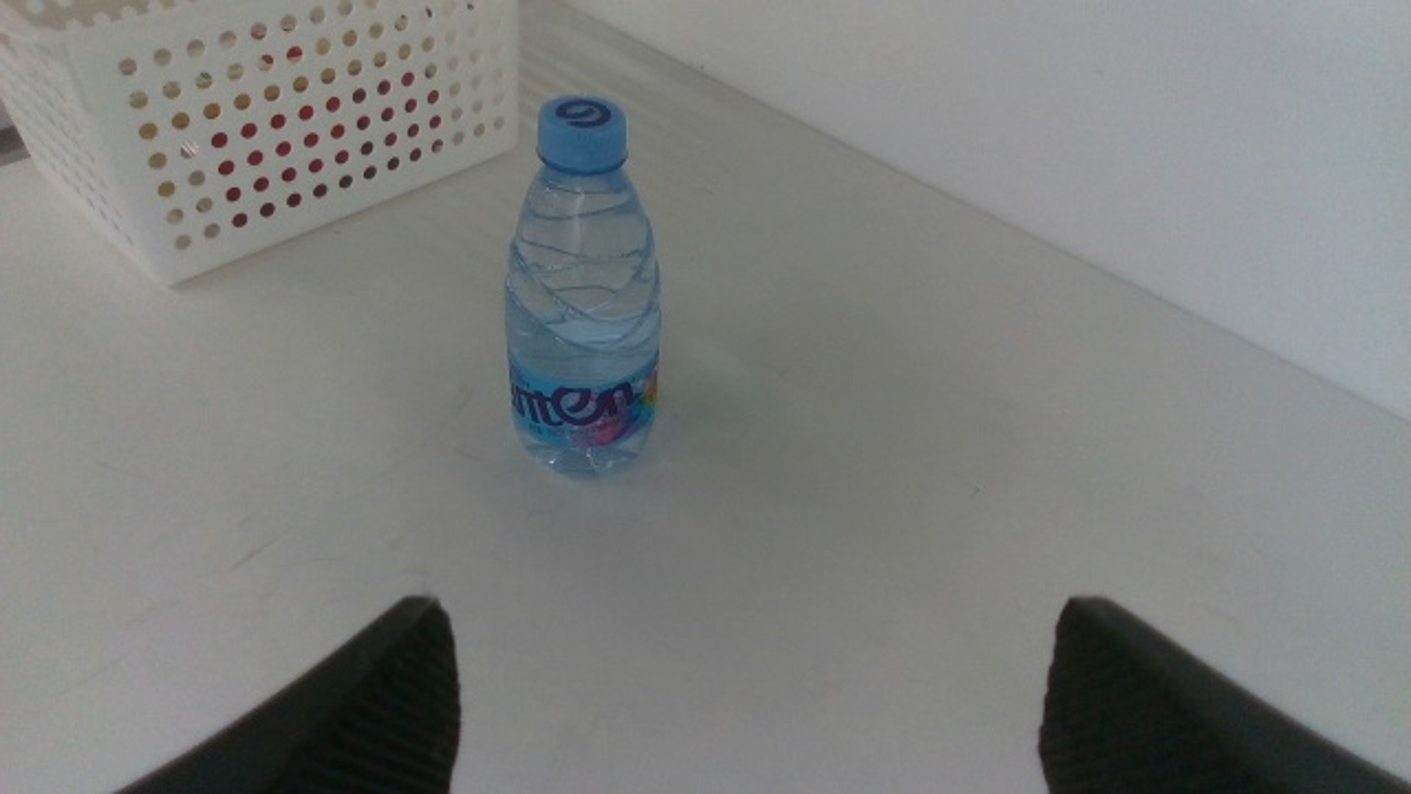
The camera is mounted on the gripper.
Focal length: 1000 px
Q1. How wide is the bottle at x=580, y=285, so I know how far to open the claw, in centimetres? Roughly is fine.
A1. Something like 6cm.

